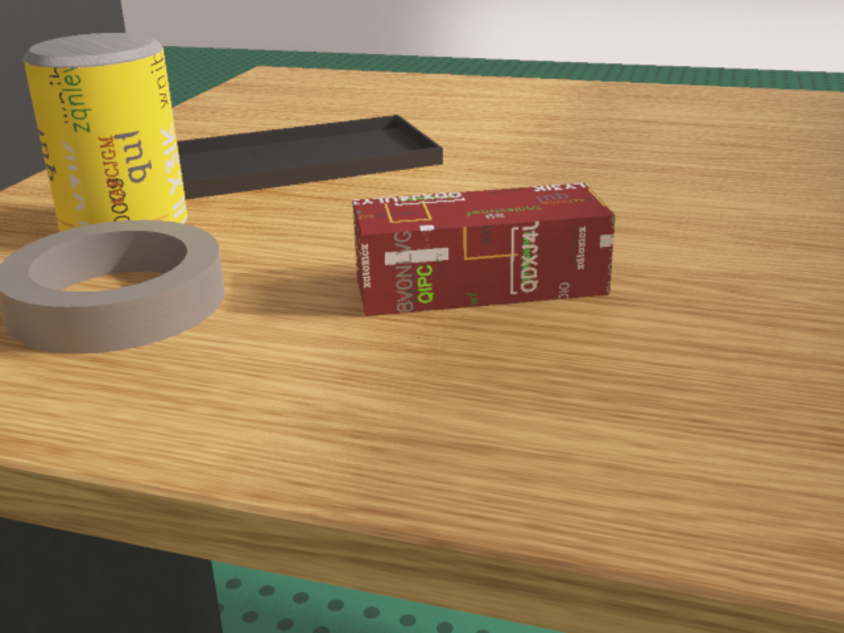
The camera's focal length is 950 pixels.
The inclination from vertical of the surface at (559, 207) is 90 deg.
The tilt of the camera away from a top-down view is 63 deg.
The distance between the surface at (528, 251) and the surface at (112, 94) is 24 cm.
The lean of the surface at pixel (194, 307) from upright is 0 deg.
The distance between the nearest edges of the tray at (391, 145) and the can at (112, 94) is 1 cm.
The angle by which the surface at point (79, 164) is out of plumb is 0 deg.
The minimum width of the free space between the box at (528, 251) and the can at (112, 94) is 13 cm.
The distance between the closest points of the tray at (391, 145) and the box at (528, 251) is 16 cm.
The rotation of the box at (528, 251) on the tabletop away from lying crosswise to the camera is 8 deg.
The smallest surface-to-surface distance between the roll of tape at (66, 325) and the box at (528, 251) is 7 cm.
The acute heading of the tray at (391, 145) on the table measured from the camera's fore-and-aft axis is 71 deg.
